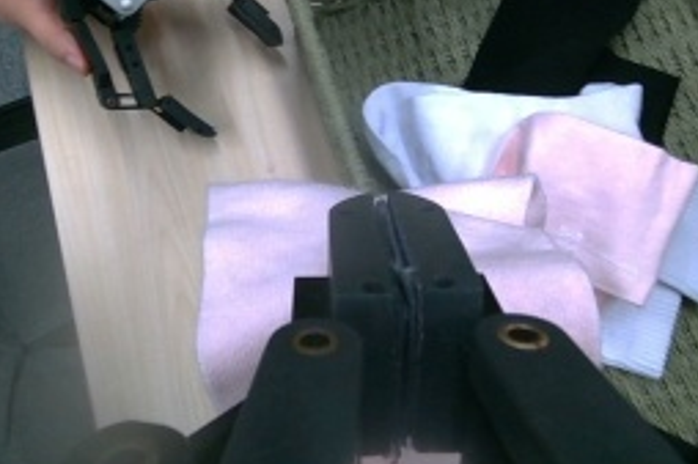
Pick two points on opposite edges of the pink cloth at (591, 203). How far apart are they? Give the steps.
Physical span ≈ 9.4 cm
Edges: (494, 163), (669, 236)
Apparent span = √((669 - 494)² + (236 - 163)²) = 190 px
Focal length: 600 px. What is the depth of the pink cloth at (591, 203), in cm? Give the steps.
Depth = focal length × physical span / apparent span = 600 × 9.4 / 190 = 29.7 cm
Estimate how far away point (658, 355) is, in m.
0.323
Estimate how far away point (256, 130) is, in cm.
40.0
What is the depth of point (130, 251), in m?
0.391
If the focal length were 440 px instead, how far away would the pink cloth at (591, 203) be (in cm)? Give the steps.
Depth = focal length × physical span / apparent span = 440 × 9.4 / 190 = 21.8 cm
